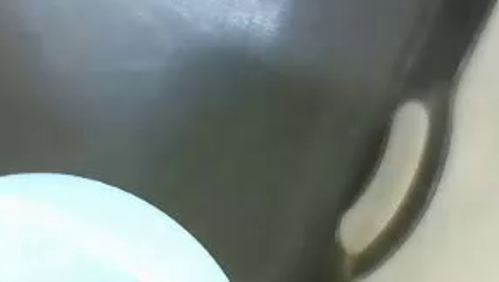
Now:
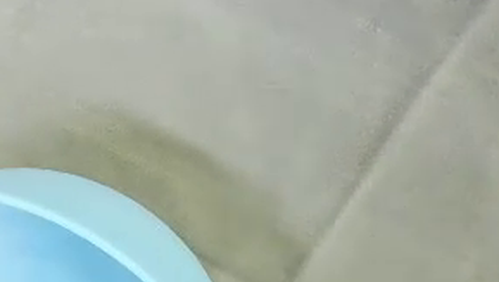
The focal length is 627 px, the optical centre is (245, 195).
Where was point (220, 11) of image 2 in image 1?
out of view
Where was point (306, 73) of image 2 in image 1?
out of view
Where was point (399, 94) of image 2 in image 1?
out of view
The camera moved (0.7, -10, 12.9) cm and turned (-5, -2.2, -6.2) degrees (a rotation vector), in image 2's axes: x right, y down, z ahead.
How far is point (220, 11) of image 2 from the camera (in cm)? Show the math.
Match in image 1: out of view, so can't triangulate
Estimated depth: about 14.4 cm
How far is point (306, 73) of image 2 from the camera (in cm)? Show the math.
Match in image 1: out of view, so can't triangulate
Estimated depth: about 14.6 cm
